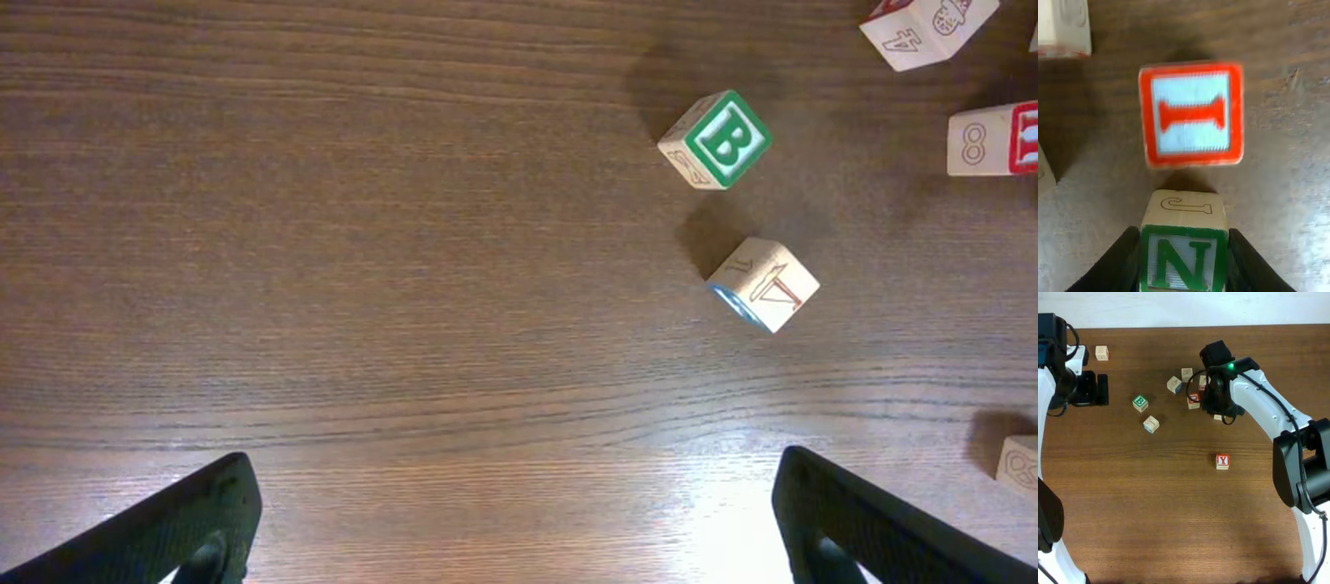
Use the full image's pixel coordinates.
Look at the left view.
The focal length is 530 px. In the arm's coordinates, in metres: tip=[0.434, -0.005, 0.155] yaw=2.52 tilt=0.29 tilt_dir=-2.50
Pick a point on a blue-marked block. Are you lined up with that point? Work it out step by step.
Blue-marked block: at (762, 284)
Going straight down, the gripper lands at: (487, 303)
Offset right in the picture ~ 0.123 m
Offset up in the picture ~ 0.013 m
Picture right, in the arm's axes = (cos(yaw), sin(yaw)) = (cos(2.52), sin(2.52)) = (-0.813, 0.582)
Picture up, in the arm's axes = (-sin(yaw), cos(yaw)) = (-0.582, -0.813)
Move = offset right * picture right + offset up * picture up = 0.123 * (-0.813, 0.582) + 0.013 * (-0.582, -0.813) = (-0.108, 0.061) m
New position = tip + move = (0.434, -0.005) + (-0.108, 0.061) = (0.326, 0.056) m
Distance to move = sqrt((-0.108)**2 + 0.061**2) = 0.124 m
Lined up (within 0.02 m)? 0.124 >= 0.02, so no
